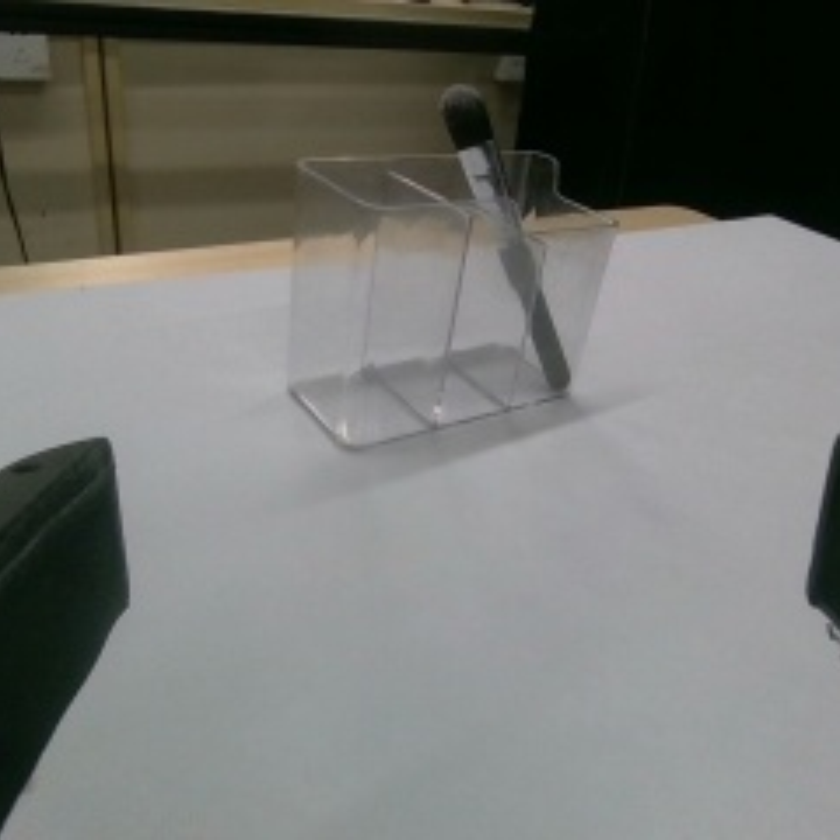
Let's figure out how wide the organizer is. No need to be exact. Something like 131 mm.
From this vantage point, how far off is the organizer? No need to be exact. Approximately 285 mm.
